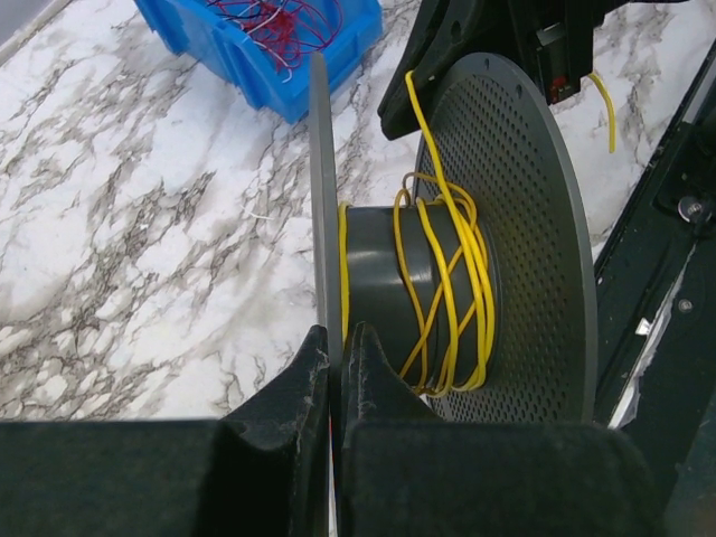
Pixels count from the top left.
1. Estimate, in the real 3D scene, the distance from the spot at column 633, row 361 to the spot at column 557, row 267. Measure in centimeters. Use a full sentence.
The spot at column 557, row 267 lies at a distance from the spot at column 633, row 361 of about 34.4 centimeters.
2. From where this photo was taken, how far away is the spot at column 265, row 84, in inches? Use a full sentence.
From where the picture was taken, the spot at column 265, row 84 is about 19.0 inches away.
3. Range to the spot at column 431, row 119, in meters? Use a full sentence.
The estimated depth of the spot at column 431, row 119 from the camera is 0.236 meters.
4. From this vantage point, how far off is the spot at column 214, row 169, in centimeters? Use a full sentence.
Along the camera's viewing axis, the spot at column 214, row 169 is 51.7 centimeters out.
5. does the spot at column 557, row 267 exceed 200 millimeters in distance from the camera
No
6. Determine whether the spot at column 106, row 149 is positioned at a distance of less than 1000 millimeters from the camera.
Yes
